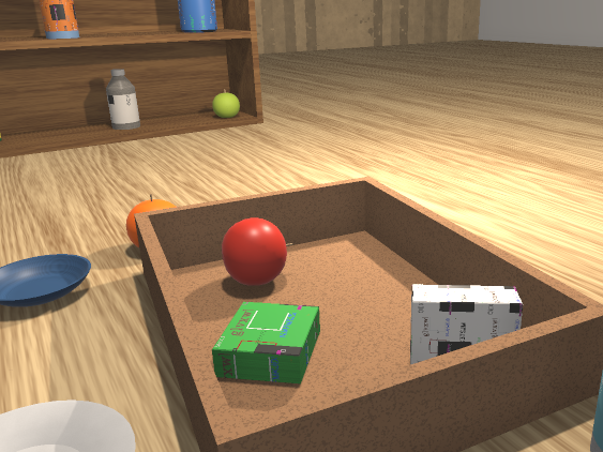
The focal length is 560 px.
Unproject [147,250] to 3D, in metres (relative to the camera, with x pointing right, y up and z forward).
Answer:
(-0.147, -0.023, 0.560)

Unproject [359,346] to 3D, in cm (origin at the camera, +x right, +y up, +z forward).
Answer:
(5.3, -10.9, 51.1)

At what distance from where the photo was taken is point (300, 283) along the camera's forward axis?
0.632 meters

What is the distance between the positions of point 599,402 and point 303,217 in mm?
431

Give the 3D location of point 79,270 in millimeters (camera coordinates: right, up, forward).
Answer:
(-252, -51, 672)

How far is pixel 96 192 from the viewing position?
3.255 feet

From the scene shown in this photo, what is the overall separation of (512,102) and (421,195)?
94.8 cm

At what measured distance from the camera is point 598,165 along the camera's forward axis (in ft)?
3.319

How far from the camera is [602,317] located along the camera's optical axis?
40.1 cm

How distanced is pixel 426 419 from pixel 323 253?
1.165ft

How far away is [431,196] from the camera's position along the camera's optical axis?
0.892 m

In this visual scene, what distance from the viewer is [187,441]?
42.0cm

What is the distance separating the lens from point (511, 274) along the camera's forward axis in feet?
1.607

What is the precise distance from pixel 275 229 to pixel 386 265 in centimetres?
14.3

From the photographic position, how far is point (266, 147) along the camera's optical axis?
124.5 centimetres

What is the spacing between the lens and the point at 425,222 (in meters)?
0.612
